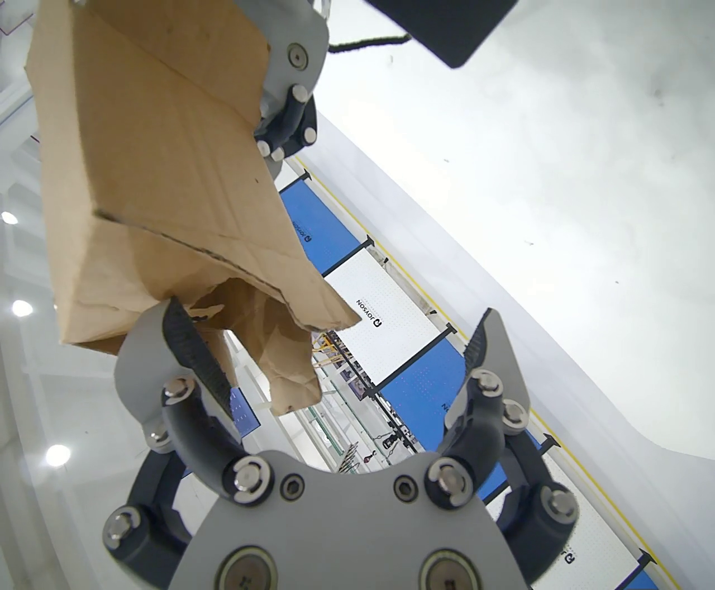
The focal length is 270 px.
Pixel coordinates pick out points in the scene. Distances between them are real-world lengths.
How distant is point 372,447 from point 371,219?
5.016 metres

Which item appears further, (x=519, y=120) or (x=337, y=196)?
(x=337, y=196)

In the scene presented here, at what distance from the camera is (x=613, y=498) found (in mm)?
1974

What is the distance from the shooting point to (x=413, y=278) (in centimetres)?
290.5

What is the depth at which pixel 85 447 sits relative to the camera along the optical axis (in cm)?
396.0

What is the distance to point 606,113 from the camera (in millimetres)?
204

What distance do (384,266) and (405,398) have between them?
153.0 cm

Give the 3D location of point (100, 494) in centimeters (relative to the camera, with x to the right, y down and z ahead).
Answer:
(-382.4, 295.4, 374.6)

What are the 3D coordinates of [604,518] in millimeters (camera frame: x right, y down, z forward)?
(2263, 1913, 2082)

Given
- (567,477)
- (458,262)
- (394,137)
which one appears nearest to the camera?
(394,137)

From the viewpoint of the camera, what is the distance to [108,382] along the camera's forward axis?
4.382 metres

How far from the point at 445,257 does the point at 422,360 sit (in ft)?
4.185

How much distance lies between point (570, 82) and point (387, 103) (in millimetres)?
287

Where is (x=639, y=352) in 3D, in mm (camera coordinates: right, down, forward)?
(381, 66, 321)

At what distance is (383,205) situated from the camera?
7.730 feet

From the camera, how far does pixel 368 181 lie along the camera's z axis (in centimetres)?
232.3

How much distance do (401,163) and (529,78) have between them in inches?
11.15

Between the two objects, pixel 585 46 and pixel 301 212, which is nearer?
pixel 585 46

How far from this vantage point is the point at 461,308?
2347 mm

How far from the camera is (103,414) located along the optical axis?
423.6 cm

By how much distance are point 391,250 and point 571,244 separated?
264.0 centimetres

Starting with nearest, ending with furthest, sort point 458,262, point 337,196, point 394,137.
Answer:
point 394,137
point 458,262
point 337,196

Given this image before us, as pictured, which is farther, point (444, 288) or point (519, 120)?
point (444, 288)
